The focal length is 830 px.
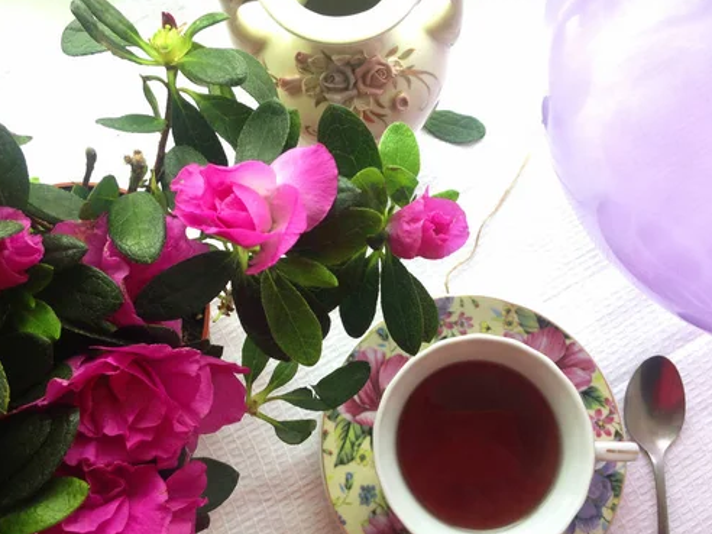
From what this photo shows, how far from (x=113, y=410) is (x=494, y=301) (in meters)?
0.37

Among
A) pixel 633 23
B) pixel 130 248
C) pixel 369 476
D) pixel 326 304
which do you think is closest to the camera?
pixel 130 248

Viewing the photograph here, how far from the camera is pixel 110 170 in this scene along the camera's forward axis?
0.65m

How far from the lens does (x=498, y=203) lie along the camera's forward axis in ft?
2.15

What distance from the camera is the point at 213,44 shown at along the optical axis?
0.69 metres

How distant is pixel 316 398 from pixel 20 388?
190 millimetres

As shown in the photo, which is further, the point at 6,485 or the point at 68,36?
the point at 68,36

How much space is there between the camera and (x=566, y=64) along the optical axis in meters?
0.53

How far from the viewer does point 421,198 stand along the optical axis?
0.35 metres

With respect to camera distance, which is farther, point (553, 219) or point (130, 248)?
point (553, 219)

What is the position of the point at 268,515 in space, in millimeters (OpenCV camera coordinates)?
(-62, 178, 593)

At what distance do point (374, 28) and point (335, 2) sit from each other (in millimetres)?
104

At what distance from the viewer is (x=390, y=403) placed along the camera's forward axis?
553mm

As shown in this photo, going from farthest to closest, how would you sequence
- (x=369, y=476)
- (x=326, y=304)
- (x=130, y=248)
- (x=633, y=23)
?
1. (x=369, y=476)
2. (x=633, y=23)
3. (x=326, y=304)
4. (x=130, y=248)

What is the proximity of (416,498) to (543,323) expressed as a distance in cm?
16

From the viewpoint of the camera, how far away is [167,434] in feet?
1.04

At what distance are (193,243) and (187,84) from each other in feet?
1.20

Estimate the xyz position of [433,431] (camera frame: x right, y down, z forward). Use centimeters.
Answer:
(6, 12, 61)

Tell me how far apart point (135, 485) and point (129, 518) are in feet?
0.04

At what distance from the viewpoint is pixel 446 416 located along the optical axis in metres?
0.62

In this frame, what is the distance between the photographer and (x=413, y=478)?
1.93 ft

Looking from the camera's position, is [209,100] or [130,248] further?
[209,100]

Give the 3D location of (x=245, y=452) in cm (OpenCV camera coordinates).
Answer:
(-8, 13, 60)
